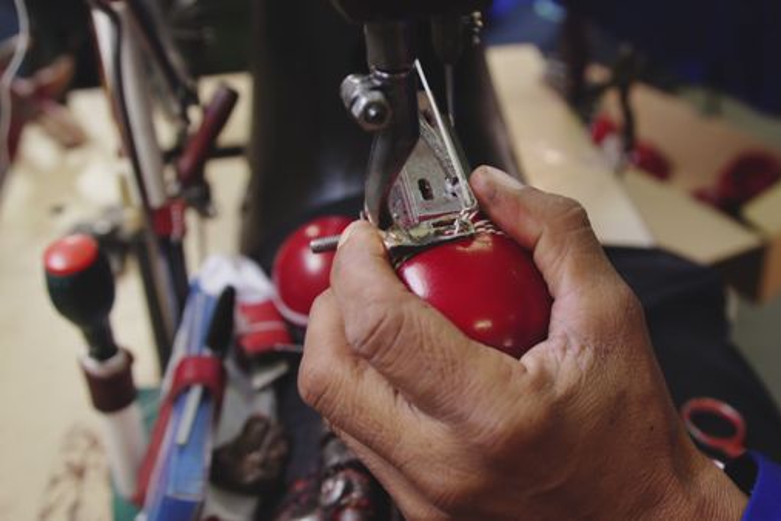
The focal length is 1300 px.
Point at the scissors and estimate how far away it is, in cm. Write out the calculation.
Pixel: (710, 423)
Edge pixels: (684, 403), (744, 449)
Size in pixels = sqrt((744 - 684)^2 + (449 - 403)^2) = 76 px
Real size: about 4.4 cm
Distance from the camera = focal length * real size / size in pixels = 1300 * 4.4 / 76 = 75.3 cm
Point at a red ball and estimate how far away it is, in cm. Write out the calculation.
Pixel: (484, 290)
Edge pixels: (416, 255), (547, 324)
Size in pixels = sqrt((547 - 416)^2 + (324 - 255)^2) = 148 px
Real size: about 6.3 cm
Distance from the camera = focal length * real size / size in pixels = 1300 * 6.3 / 148 = 55.3 cm
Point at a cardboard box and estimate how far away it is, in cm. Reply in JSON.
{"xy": [670, 204], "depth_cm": 117.6}
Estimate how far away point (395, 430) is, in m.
0.532
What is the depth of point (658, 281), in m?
0.855
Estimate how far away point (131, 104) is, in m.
0.799
